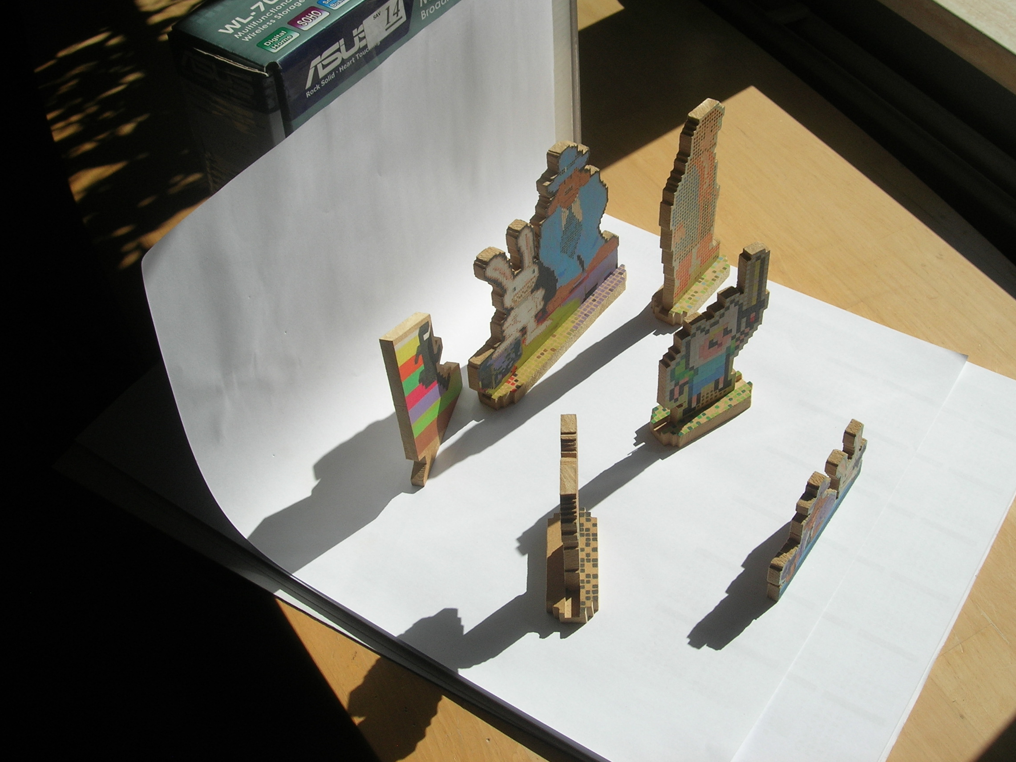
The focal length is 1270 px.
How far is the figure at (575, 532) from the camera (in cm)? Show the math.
Edge pixels: (572, 415), (571, 623)
Actual span ≈ 13.2 cm
Span in the image = √((572 - 571)² + (623 - 415)²) = 208 px
Depth = focal length × actual span / span in the image = 1270 × 13.2 / 208 = 80.6 cm
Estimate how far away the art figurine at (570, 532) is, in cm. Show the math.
Edge pixels: (572, 414), (572, 623)
Actual span ≈ 13.3 cm
Span in the image = 623 - 414 = 209 px
Depth = focal length × actual span / span in the image = 1270 × 13.3 / 209 = 80.8 cm
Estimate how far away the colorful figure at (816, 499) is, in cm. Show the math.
Edge pixels: (864, 428), (767, 583)
Actual span ≈ 11.9 cm
Span in the image = √((864 - 767)² + (583 - 428)²) = 183 px
Depth = focal length × actual span / span in the image = 1270 × 11.9 / 183 = 82.6 cm
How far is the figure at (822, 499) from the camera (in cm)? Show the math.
Edge pixels: (863, 430), (767, 582)
Actual span ≈ 11.7 cm
Span in the image = √((863 - 767)² + (582 - 430)²) = 180 px
Depth = focal length × actual span / span in the image = 1270 × 11.7 / 180 = 82.5 cm
